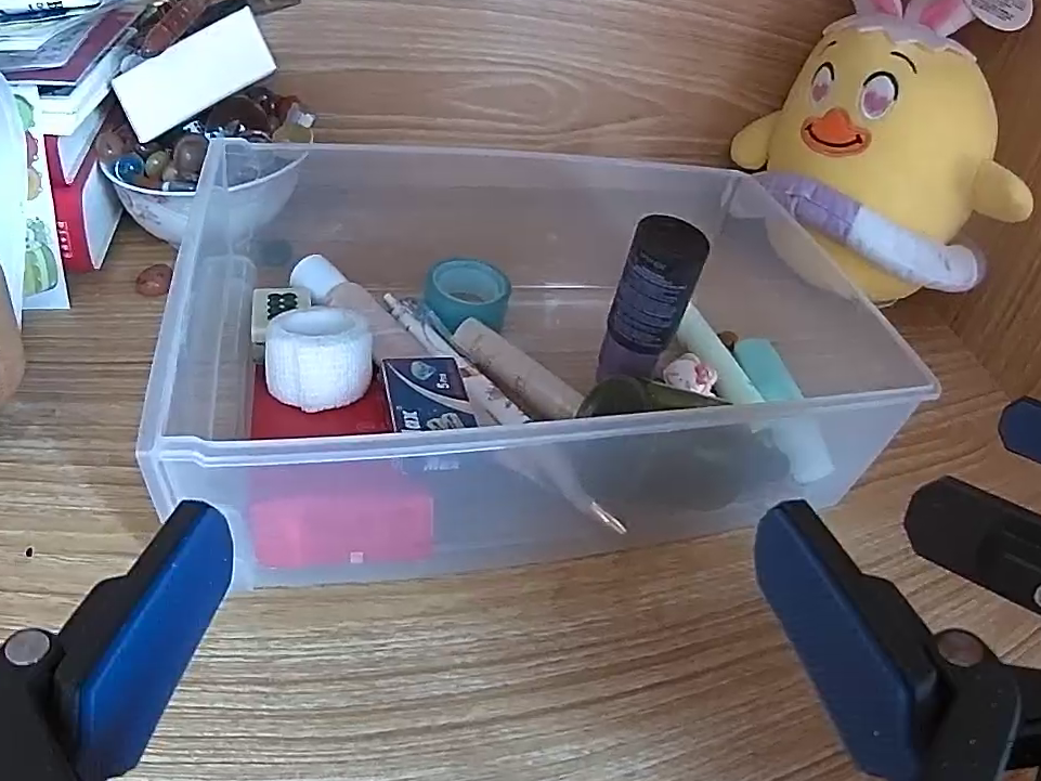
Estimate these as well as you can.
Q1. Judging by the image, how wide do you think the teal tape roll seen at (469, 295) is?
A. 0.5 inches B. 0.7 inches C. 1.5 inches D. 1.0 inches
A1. C

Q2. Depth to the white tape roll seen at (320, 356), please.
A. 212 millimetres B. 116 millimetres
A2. A

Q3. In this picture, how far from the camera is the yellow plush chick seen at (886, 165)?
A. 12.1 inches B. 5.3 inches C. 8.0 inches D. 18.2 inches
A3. A

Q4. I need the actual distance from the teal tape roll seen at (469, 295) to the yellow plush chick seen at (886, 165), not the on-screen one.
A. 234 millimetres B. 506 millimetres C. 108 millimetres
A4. A

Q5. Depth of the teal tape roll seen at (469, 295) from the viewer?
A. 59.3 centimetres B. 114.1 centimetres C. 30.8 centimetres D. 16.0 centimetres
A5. C

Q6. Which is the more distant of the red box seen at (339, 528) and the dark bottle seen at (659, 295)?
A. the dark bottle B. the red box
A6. A

